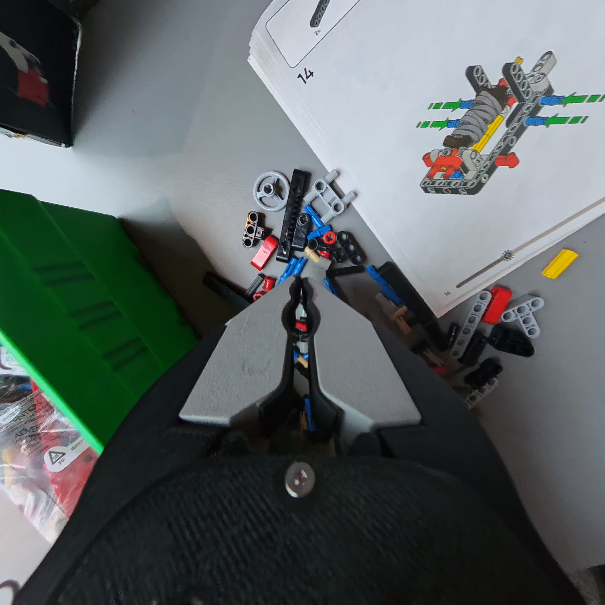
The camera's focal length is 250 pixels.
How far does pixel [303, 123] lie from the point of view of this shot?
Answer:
It's about 14.8 centimetres away.
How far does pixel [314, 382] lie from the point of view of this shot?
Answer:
It's about 7.5 centimetres away.
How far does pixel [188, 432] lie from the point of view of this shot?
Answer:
It's about 6.2 centimetres away.
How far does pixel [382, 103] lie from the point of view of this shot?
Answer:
It's about 14.0 centimetres away.
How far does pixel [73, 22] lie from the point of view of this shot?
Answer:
It's about 14.7 centimetres away.
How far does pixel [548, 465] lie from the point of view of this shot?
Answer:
It's about 18.4 centimetres away.
